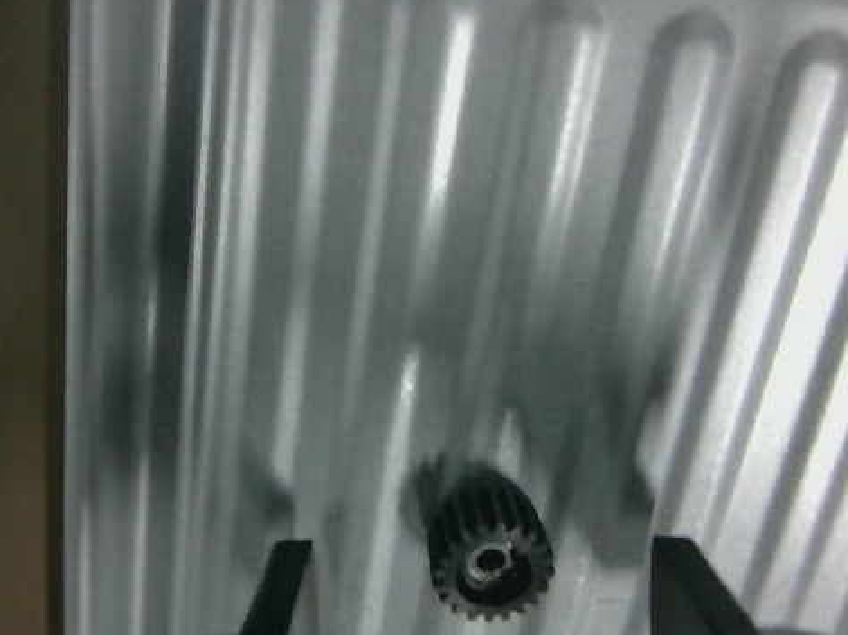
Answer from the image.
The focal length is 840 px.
Tell me the distance from the camera to the ribbed metal tray located at 566,169. Spell it out.
=> five inches
Tell me the distance from the camera to the small black bearing gear located at 490,549. Spell it out.
=> six inches
Quick one: is the small black bearing gear located at 490,549 under 0.4 inches wide?
=> no
How far apart are the small black bearing gear located at 490,549 and the ribbed metal tray located at 566,169 in real space, point to point? Spell it out.
=> three inches
